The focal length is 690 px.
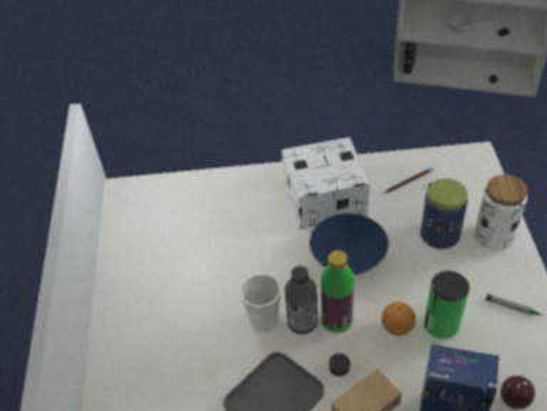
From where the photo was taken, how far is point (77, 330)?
1.197 m

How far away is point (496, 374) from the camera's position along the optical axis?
0.975 metres

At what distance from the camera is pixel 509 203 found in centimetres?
124.0

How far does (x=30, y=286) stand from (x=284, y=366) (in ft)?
5.254

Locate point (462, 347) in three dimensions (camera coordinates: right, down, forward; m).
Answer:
(0.336, 0.251, 1.190)

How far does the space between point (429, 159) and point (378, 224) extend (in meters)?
0.273

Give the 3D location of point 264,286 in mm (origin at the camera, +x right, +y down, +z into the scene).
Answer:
(-16, 144, 1232)

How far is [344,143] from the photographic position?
1447 millimetres

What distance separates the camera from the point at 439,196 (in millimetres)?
1278

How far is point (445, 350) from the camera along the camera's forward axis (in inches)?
39.76

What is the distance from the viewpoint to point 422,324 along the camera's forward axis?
1230 millimetres

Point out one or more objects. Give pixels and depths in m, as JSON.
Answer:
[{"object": "bottle", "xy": [336, 294], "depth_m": 1.146}, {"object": "box", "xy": [457, 390], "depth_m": 0.982}, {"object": "ball", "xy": [517, 393], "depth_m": 1.064}]

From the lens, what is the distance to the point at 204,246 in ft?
4.585
